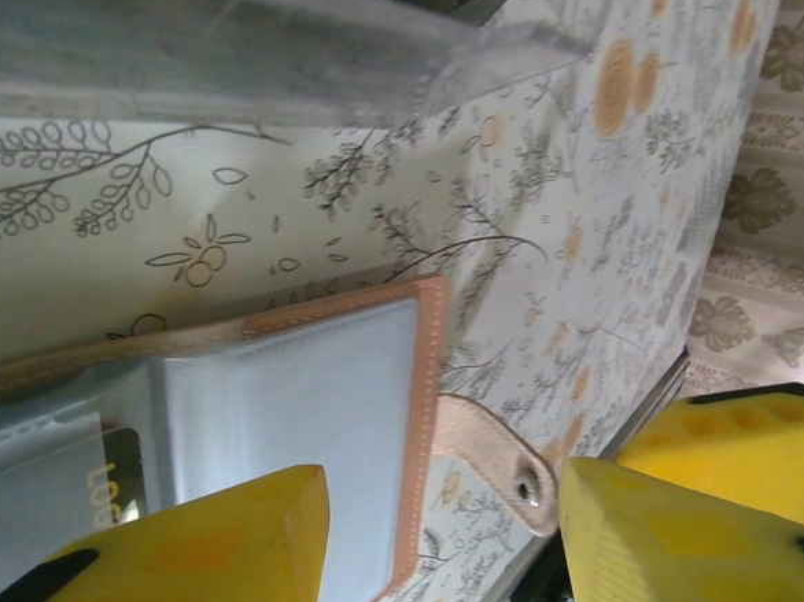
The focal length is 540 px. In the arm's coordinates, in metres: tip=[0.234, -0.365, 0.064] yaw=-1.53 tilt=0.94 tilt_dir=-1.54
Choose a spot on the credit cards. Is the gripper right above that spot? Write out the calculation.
Credit cards: pixel (107, 488)
Where the gripper would land: (308, 413)
Offset right in the image ≈ -0.038 m
Offset up in the image ≈ 0.010 m, after correcting for the viewing angle (in raw pixels, the point is below the landing spot)
Image right, in the arm's axes = (cos(yaw), sin(yaw)) = (cos(-1.53), sin(-1.53)) = (0.041, -0.999)
Image up, in the arm's axes = (-sin(yaw), cos(yaw)) = (0.999, 0.041)
Move = offset right × image right + offset up × image up = -0.038 × (0.041, -0.999) + 0.010 × (0.999, 0.041) = (0.008, 0.038) m
New position = tip + move = (0.234, -0.365) + (0.008, 0.038) = (0.242, -0.327) m
Distance to move = √(0.008² + 0.038²) = 0.039 m
Lined up (within 0.02 m)? 0.039 ≥ 0.02, so no
